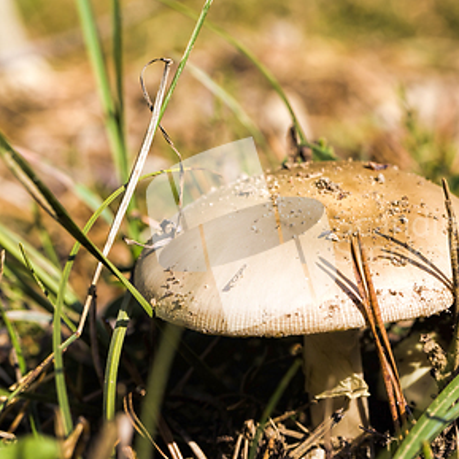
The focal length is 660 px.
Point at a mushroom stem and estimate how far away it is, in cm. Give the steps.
Location: (335, 381)
Endpoints: (326, 334), (350, 440)
Apparent size = sqrt((350 - 326)^2 + (440 - 334)^2) = 109 px
Physical size ≈ 2.4 cm
Depth = focal length * physical size / apparent size = 660 * 2.4 / 109 = 14.5 cm
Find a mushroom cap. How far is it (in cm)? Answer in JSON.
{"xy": [310, 251], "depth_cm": 12.4}
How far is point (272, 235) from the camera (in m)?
0.129
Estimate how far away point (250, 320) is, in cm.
11.7
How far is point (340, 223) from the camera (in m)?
0.132
